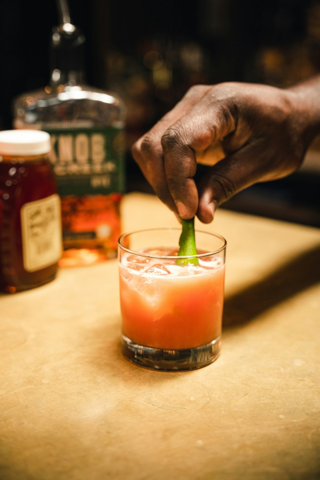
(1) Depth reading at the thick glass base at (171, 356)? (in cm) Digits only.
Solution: 56.2
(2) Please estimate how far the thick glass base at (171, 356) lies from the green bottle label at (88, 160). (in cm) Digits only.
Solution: 28.8
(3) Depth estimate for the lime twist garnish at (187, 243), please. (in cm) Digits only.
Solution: 57.8
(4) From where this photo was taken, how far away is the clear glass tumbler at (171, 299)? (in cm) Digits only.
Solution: 55.0
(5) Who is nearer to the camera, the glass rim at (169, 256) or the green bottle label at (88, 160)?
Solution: glass rim
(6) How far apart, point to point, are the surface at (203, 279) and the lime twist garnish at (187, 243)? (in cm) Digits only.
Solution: 3.8
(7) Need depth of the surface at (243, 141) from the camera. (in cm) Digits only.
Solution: 65.4
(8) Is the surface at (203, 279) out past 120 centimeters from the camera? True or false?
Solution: false
